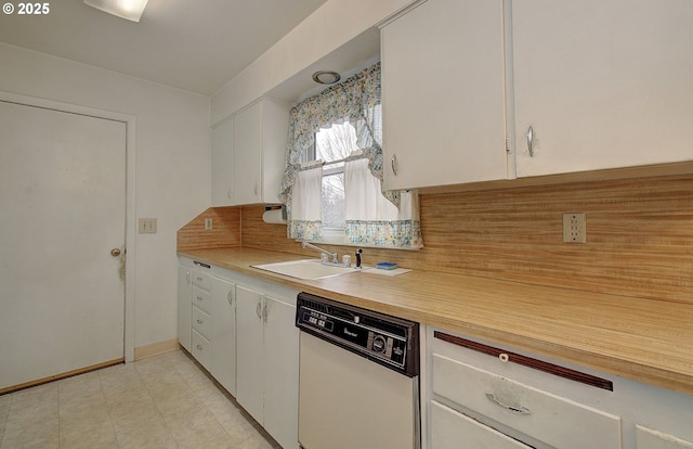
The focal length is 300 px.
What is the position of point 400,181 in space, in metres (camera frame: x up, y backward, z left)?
(0.19, -1.37, -0.24)

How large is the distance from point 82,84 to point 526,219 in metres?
3.25

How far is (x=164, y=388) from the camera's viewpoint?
2158mm

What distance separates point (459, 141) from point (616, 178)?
55cm

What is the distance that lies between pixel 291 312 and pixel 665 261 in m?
1.43

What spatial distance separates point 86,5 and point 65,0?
0.09m

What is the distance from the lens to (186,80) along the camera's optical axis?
2.67 m

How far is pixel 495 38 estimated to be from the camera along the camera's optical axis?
1.06 meters

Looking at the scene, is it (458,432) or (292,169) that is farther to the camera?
(292,169)

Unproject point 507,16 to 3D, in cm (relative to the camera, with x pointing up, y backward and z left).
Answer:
(71, -104, -55)

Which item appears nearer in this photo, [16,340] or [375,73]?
[375,73]

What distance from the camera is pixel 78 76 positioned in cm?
238

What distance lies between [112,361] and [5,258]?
1.07 metres

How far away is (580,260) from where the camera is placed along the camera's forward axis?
3.83 ft

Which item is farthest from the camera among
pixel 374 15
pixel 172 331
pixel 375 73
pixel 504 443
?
pixel 172 331

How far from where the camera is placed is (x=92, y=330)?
2.42 metres

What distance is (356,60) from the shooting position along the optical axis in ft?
5.79

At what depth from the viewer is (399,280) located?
1.43 meters

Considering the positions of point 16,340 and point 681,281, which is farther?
point 16,340

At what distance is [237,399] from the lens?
1875mm

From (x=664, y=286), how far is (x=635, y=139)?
554mm

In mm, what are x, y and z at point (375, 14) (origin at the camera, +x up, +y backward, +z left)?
(1006, -1450, -138)

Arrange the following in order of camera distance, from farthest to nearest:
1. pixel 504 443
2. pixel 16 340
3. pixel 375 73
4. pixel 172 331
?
pixel 172 331
pixel 16 340
pixel 375 73
pixel 504 443
